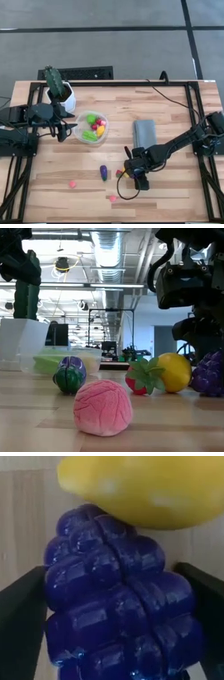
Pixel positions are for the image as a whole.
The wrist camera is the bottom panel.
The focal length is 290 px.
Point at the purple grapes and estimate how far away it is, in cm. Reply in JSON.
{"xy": [116, 601], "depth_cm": 6.9}
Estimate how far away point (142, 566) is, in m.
0.076
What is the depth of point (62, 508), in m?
0.108
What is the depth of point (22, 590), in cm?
8.3
